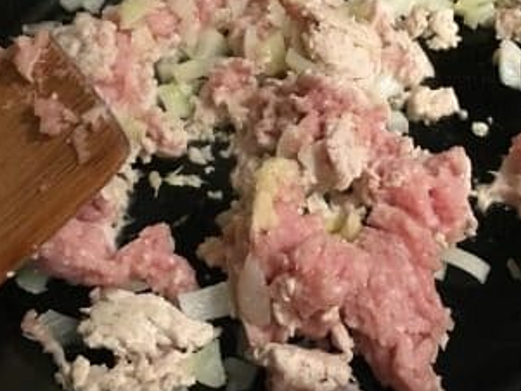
Quick one: is the diced onion piece at (x=253, y=294) under 2 centimetres wide?
Yes
What would the diced onion piece at (x=253, y=294) measure tip to tip? (in centimetres)
It's 2.1 centimetres long.
Roughly how far is the pink raw meat at (x=113, y=263) from the raw ground meat at (x=308, y=163) in the actual scene? (in centimetres)
About 7.2 centimetres.
